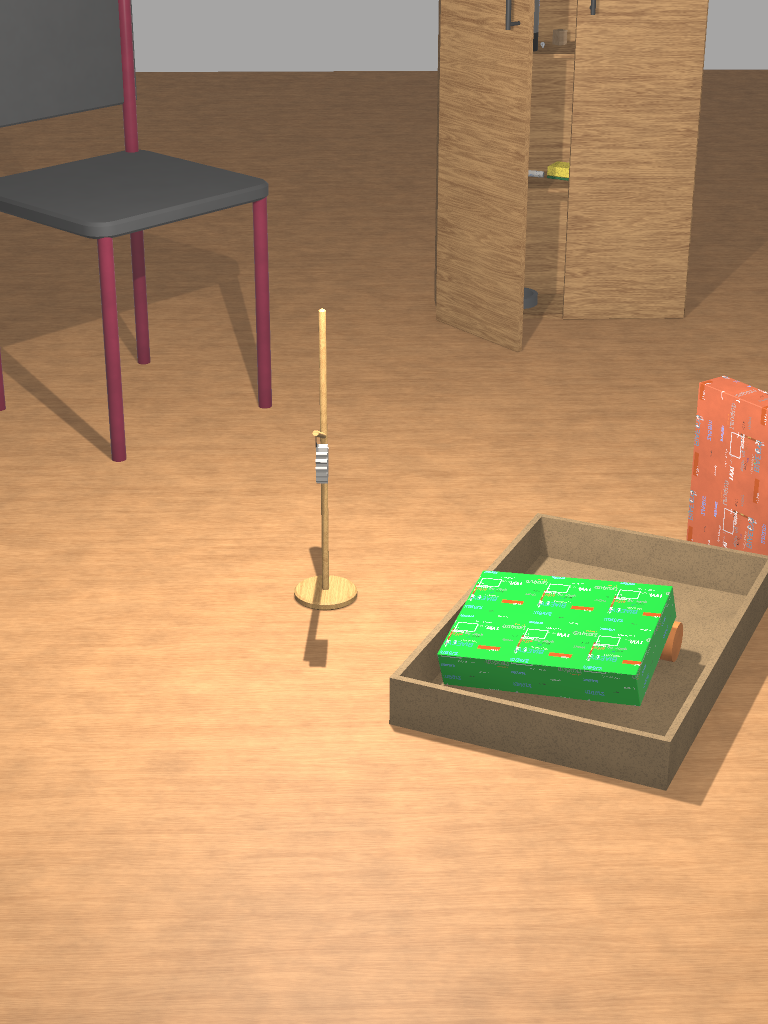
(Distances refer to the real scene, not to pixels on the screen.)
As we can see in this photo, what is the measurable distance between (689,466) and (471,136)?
965 mm

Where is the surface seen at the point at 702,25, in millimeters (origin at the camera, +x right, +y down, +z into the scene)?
(688, -1052, 3826)

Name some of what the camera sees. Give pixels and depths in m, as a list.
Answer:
- box (559, 637): 2.520 m

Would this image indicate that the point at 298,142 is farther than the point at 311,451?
Yes

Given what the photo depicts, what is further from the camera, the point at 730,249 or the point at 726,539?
the point at 730,249

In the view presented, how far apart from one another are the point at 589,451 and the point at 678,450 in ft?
0.561

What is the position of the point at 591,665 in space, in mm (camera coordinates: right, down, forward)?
(288, 213, 2455)

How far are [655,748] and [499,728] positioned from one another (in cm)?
21.9

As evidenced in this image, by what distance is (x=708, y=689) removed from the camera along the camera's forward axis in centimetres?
247.2

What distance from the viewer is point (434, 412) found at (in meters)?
3.564

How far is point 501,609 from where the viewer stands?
2.599 m

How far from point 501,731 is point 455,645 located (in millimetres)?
189

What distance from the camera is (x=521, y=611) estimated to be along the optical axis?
8.485 feet

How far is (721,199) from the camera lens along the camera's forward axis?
200.39 inches

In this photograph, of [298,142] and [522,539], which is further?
[298,142]

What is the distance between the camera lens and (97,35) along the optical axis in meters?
3.489

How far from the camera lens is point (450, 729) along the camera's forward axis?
2.438 metres

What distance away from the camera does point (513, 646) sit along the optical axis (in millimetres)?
2523
